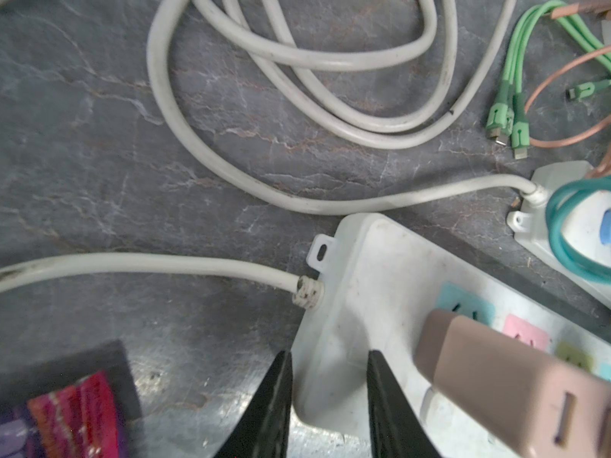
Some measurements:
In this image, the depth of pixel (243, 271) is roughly 10.9 cm.
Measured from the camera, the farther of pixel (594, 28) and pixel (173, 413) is pixel (594, 28).
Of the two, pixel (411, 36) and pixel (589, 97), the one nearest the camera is pixel (411, 36).
